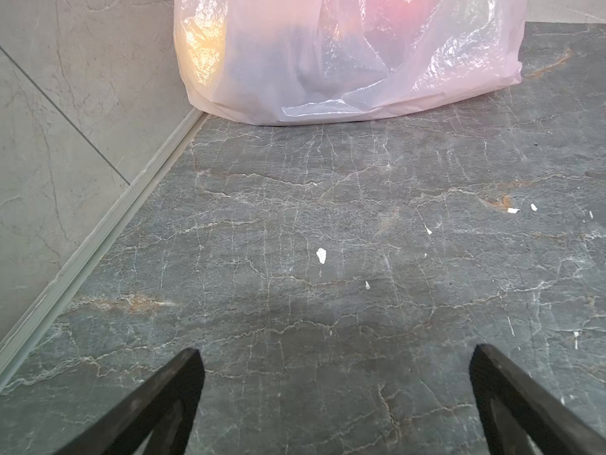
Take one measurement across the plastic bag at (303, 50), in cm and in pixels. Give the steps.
True size: about 27.5 cm
Edges: (176, 50), (518, 50)
Size in the image = 518 - 176 = 342 px
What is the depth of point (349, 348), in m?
0.145
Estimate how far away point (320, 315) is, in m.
0.155
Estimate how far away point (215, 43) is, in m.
0.217
